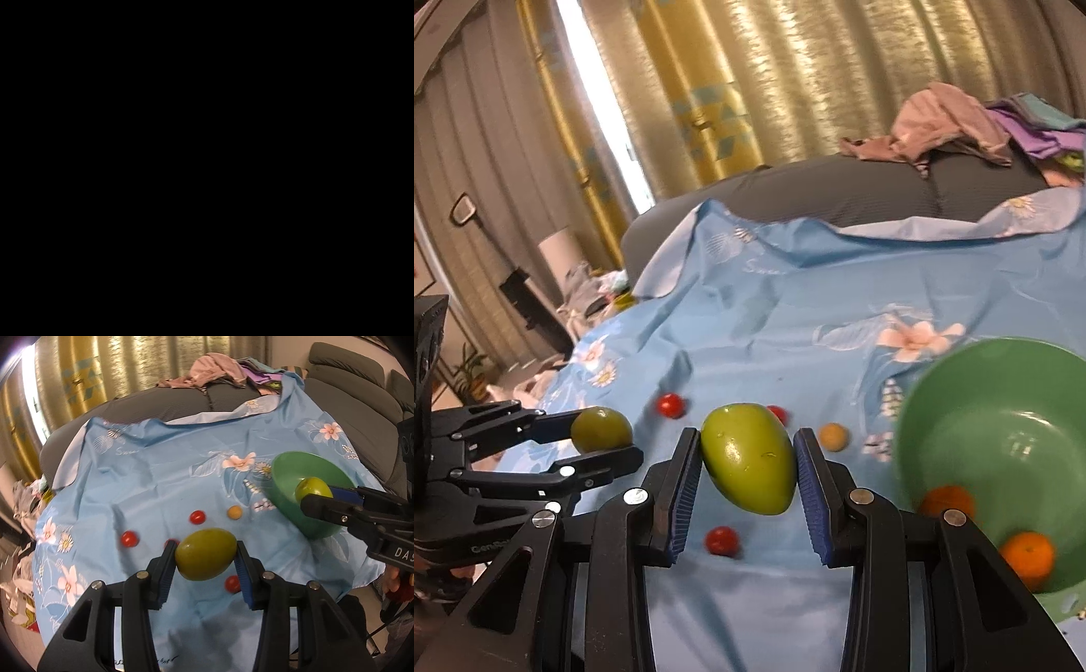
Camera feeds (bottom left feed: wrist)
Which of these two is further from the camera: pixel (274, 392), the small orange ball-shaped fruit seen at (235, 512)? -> pixel (274, 392)
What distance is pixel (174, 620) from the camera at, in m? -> 0.169 m
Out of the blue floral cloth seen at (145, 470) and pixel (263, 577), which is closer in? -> pixel (263, 577)
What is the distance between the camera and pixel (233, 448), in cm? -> 45.7 cm
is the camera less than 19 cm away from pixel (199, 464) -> no
